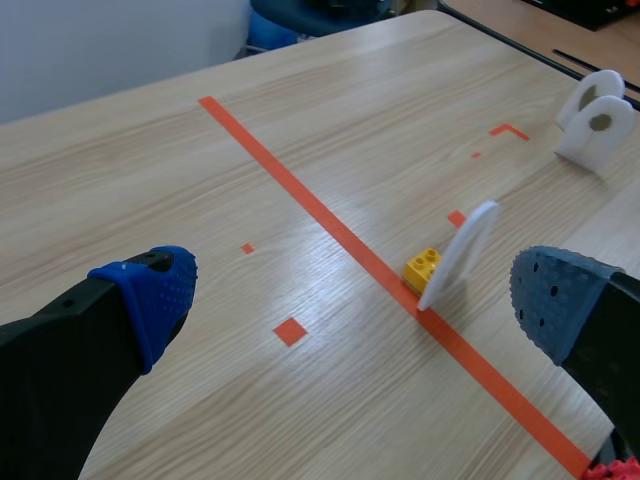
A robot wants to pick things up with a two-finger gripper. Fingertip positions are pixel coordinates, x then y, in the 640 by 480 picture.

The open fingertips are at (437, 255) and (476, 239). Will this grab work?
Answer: No

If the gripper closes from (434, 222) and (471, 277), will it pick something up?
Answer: Yes

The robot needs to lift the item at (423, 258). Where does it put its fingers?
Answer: [[450, 227], [482, 252]]

